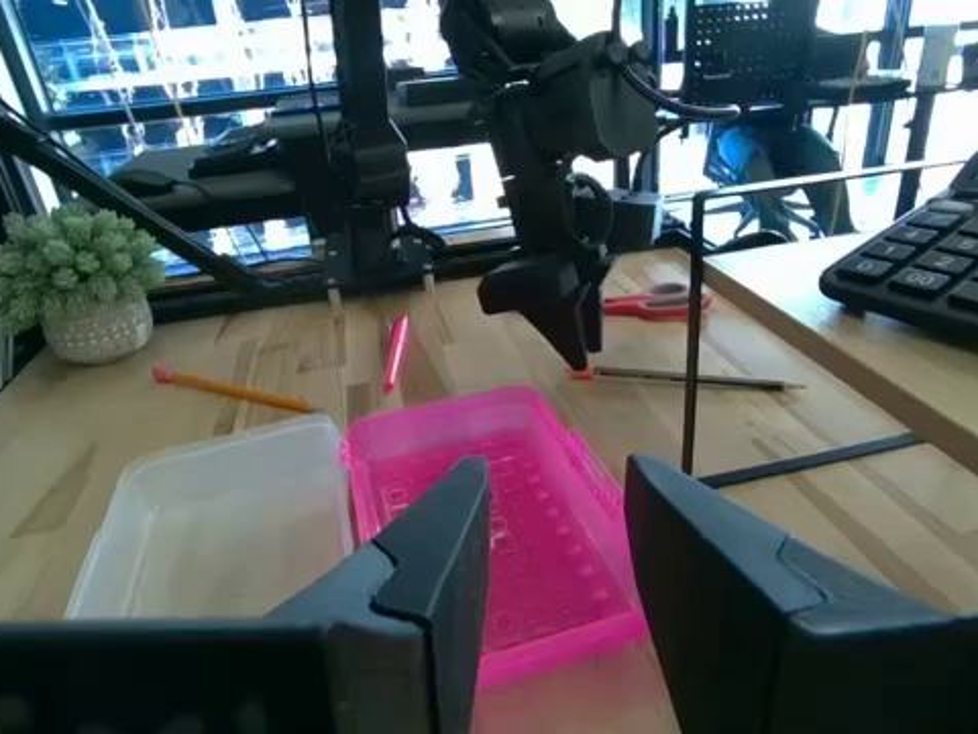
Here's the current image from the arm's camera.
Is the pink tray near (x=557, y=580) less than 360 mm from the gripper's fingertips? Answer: Yes
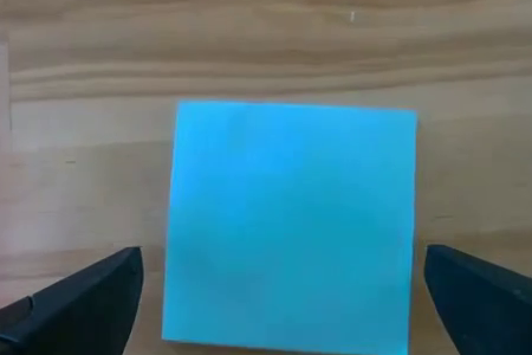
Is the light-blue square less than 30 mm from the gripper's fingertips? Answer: Yes
